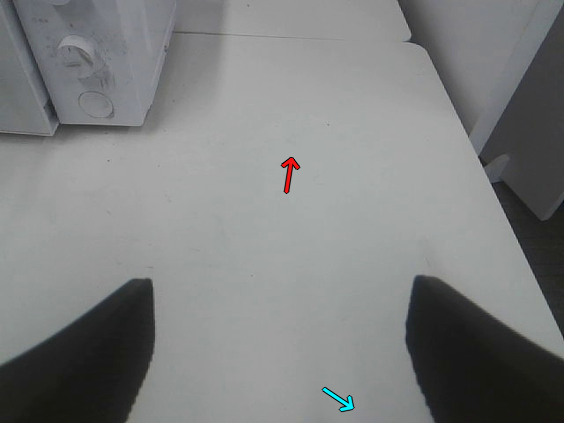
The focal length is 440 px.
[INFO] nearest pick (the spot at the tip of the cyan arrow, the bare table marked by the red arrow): spot at the tip of the cyan arrow
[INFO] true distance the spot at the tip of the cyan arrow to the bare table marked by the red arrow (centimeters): 27.3
